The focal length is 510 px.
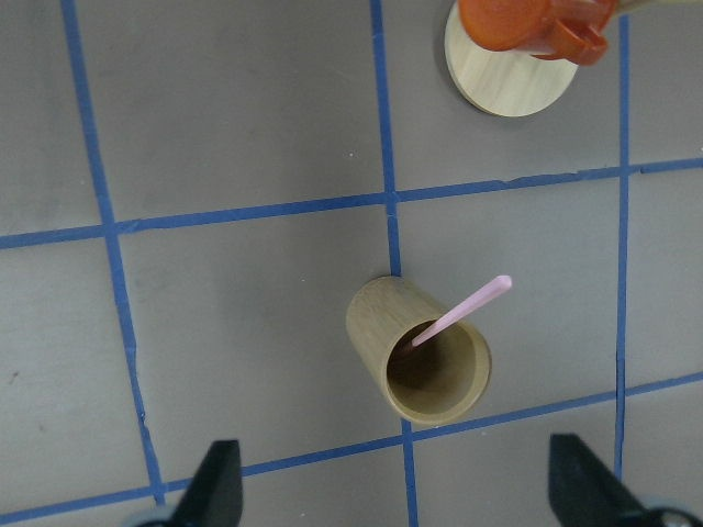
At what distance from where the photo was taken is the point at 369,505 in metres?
0.511

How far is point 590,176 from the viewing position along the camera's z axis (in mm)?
491

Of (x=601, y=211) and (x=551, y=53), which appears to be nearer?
(x=551, y=53)

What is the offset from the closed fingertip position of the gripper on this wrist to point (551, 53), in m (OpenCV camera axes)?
(0.106, -0.183, 0.143)

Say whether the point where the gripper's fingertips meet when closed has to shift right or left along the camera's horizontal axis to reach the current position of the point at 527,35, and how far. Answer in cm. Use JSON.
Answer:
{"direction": "right", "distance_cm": 8.6}

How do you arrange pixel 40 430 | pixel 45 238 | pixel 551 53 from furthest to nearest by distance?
pixel 40 430, pixel 45 238, pixel 551 53

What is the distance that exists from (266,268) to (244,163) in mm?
91

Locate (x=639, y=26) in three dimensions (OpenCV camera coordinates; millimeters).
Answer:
(266, -220, 472)

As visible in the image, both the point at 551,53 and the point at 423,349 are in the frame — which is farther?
the point at 423,349

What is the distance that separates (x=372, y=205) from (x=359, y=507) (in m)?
0.300

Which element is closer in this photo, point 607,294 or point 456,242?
point 456,242

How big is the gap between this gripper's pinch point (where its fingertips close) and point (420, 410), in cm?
22.0

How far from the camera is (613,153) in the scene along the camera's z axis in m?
0.491

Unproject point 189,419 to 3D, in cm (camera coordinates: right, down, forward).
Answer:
(-14.7, 14.0, 45.7)

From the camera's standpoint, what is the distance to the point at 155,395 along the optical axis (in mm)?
447

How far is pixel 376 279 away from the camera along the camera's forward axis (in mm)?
465

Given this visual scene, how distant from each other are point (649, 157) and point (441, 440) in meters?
0.348

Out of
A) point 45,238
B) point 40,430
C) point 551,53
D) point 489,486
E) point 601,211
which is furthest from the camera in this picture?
point 489,486

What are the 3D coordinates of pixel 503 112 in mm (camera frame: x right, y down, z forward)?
(132, -133, 450)

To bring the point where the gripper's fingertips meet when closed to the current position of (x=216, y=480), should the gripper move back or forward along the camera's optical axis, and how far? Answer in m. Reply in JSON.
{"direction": "back", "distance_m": 0.039}

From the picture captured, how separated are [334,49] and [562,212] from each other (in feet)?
0.858

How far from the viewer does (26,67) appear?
38.1cm

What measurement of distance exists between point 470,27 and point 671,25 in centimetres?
29.7

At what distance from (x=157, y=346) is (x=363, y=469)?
0.753ft

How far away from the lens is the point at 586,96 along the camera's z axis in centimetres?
47.4

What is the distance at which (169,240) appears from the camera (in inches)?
16.72

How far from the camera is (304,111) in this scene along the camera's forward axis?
0.426 meters
